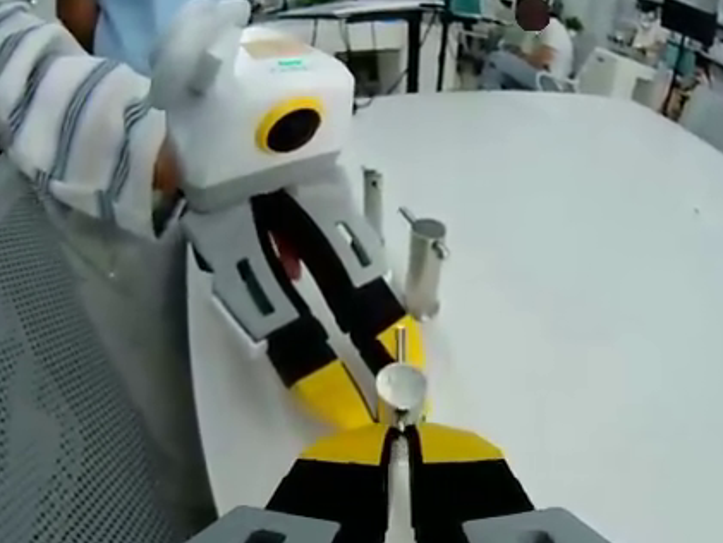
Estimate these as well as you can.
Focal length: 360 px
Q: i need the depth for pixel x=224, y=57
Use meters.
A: 0.103
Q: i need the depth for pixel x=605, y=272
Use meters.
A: 0.253
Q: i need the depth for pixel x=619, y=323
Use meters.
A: 0.214
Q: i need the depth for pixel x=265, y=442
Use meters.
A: 0.170
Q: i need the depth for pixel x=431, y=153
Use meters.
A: 0.414
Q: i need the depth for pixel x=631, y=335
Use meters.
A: 0.204
